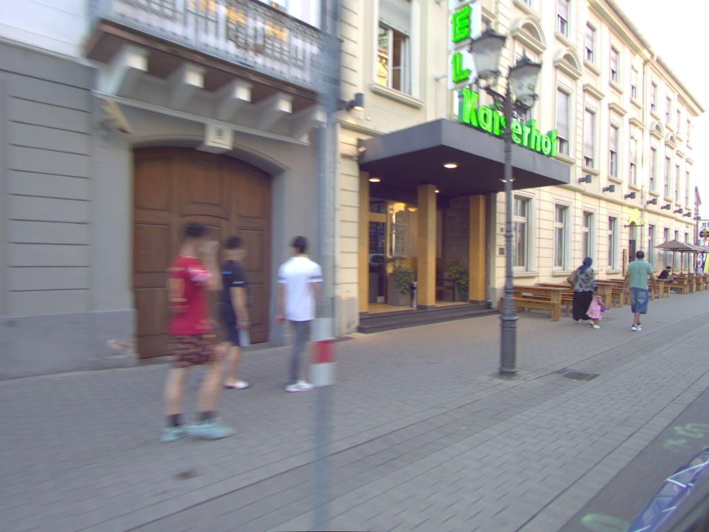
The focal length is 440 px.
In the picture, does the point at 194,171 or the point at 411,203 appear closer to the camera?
the point at 194,171

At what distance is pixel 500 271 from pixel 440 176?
3.70 m

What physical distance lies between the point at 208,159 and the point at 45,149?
242 centimetres

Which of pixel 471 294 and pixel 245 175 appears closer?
pixel 245 175

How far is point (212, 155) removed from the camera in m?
7.23

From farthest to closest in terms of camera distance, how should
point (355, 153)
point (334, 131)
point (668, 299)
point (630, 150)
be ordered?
point (630, 150) → point (668, 299) → point (334, 131) → point (355, 153)

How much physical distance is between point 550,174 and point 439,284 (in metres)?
3.79

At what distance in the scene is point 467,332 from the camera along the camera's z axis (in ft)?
29.7

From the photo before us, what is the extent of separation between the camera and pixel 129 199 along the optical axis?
5.90m

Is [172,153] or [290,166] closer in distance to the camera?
[172,153]

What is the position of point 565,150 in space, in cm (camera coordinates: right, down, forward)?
(742, -391, 1599)

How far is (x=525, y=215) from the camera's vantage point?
553 inches

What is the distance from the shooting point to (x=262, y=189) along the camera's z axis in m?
7.93

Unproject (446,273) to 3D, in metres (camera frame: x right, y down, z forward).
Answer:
(2.69, 0.22, 13.22)

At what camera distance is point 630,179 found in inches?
828

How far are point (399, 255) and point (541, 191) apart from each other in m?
5.91

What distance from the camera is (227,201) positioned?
7.41 m

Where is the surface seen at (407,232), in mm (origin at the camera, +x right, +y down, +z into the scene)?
(1476, -892, 12369)

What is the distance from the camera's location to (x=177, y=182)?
679 cm

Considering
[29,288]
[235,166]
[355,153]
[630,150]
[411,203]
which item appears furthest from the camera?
[630,150]

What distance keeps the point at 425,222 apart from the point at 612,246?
1319cm

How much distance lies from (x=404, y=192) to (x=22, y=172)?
29.0 ft

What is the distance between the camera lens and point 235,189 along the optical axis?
752 cm
